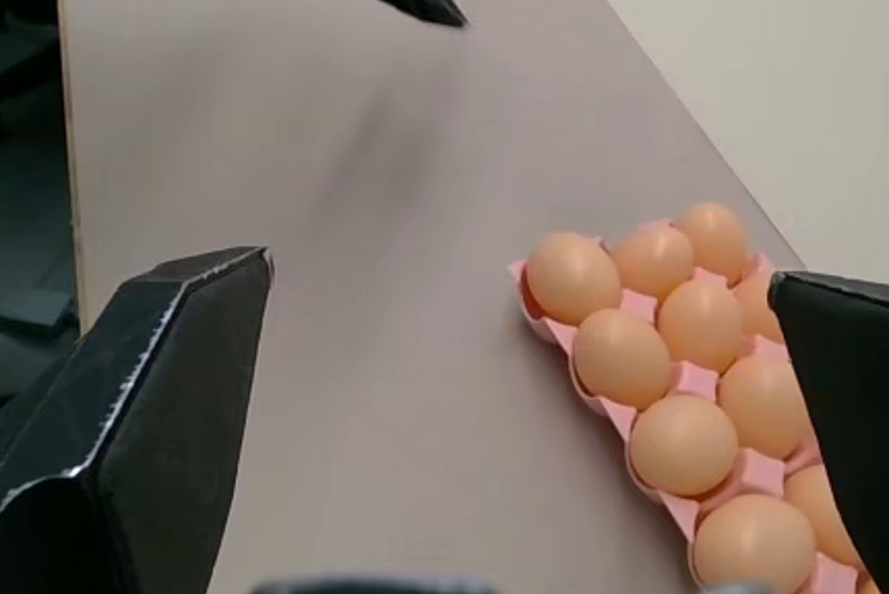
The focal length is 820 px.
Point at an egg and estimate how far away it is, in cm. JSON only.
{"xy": [755, 539], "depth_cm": 29.8}
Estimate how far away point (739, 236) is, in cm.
42.0
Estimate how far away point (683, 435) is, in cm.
32.1
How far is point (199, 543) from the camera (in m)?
0.074
